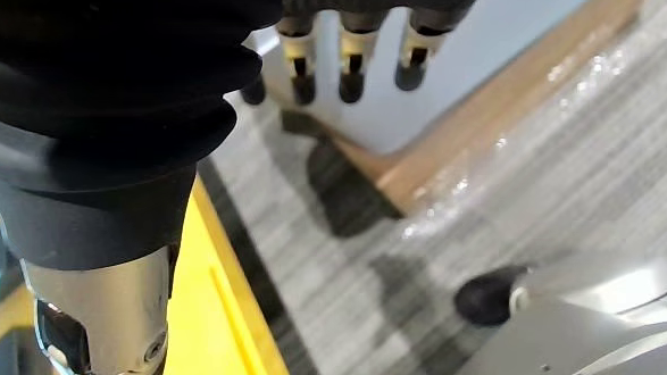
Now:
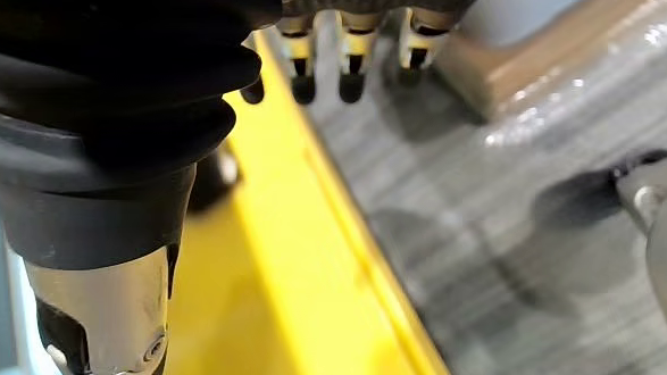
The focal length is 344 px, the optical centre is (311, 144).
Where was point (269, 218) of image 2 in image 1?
[178, 338]
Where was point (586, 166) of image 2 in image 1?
[496, 257]
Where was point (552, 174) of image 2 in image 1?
[467, 266]
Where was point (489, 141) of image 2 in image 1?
[406, 234]
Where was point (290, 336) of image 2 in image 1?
out of view
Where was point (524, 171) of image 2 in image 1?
[442, 263]
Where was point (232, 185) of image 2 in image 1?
hidden
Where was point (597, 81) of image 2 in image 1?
[493, 172]
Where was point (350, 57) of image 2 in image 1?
on the gripper
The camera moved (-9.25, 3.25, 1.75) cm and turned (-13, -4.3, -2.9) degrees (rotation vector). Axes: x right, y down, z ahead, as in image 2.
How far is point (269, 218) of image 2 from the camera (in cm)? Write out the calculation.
In image 1: (178, 338)
Lens distortion: small
Corrected for the turn = (178, 338) rotated by (13, 4.3, 2.9) degrees = (211, 237)
Parallax in x = 211 - 269 = -58 px
Pixels from centre = 211 - 311 = -100 px
Depth = (focal length * move right - pixels from centre * move ahead) / parallax = (344 * (-9.25) - (-100) * 1.75) / (-58) = (-3182 - (-175)) / (-58) = -3007 / (-58) = 51.8 cm
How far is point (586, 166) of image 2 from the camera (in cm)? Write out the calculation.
In image 1: (496, 257)
Lens distortion: small
Corrected for the turn = (496, 257) rotated by (13, 4.3, 2.9) degrees = (516, 188)
Parallax in x = 516 - 586 = -70 px
Pixels from centre = 516 - 311 = 205 px
Depth = (focal length * move right - pixels from centre * move ahead) / parallax = (344 * (-9.25) - 205 * 1.75) / (-70) = (-3182 - 358.75) / (-70) = -3540.75 / (-70) = 50.6 cm
